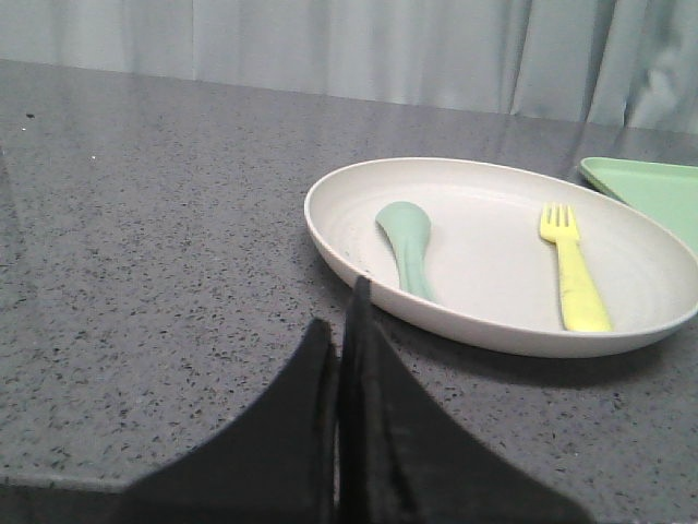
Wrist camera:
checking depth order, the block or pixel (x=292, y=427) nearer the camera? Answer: not visible
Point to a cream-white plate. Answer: (x=491, y=328)
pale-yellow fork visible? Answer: yes
